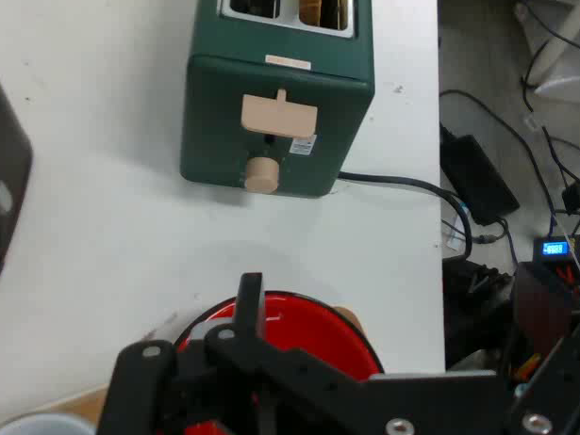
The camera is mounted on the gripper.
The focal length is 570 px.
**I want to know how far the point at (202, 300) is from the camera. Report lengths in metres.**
About 0.451 metres from the camera.

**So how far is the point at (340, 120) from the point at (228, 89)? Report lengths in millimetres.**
About 82 millimetres, straight-line.

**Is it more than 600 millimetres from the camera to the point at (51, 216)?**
No.

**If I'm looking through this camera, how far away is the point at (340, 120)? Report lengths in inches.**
15.7 inches.

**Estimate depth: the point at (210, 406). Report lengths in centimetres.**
Its depth is about 13.0 centimetres.

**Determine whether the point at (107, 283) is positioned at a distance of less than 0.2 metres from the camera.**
No.

